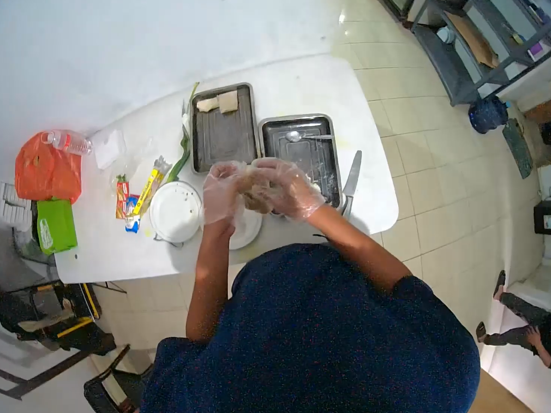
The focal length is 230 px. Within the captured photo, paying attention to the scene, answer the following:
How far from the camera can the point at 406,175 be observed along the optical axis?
1.440m

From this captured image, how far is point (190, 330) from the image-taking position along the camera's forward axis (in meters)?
0.393

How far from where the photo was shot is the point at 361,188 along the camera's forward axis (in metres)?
0.760

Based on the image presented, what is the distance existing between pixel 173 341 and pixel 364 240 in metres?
0.440

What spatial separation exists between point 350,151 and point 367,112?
0.171m

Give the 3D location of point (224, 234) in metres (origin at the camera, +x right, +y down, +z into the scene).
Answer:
(-0.095, 0.052, 0.417)

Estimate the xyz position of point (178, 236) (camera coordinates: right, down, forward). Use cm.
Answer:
(-36.1, 11.3, 80.1)

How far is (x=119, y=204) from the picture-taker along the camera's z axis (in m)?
0.841

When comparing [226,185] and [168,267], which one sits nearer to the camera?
[226,185]

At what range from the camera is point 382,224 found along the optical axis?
0.748 m

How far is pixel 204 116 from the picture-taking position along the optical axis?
82.6 centimetres

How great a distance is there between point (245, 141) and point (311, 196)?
46.8 centimetres

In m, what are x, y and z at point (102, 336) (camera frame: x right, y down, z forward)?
(-1.651, 1.253, 1.473)

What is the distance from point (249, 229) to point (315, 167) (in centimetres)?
31.3

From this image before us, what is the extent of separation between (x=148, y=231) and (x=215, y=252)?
567 millimetres

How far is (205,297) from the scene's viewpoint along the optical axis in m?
0.401

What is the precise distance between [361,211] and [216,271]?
53.9 cm

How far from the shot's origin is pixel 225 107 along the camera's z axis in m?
0.813

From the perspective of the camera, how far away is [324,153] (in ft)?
2.576
